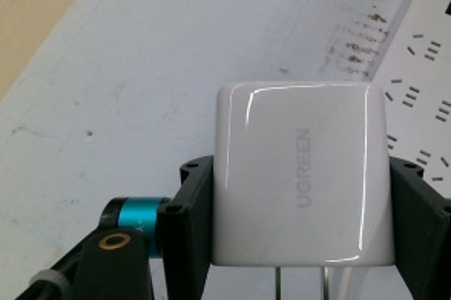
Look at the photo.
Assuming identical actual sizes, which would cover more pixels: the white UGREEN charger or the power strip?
the white UGREEN charger
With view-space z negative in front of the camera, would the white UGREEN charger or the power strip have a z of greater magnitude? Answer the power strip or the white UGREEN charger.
the power strip
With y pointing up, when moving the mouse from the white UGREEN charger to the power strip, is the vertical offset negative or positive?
positive
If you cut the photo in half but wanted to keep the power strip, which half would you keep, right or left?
right
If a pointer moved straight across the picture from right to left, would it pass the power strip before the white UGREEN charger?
yes
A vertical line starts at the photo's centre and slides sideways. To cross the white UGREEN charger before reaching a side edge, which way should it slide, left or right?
right
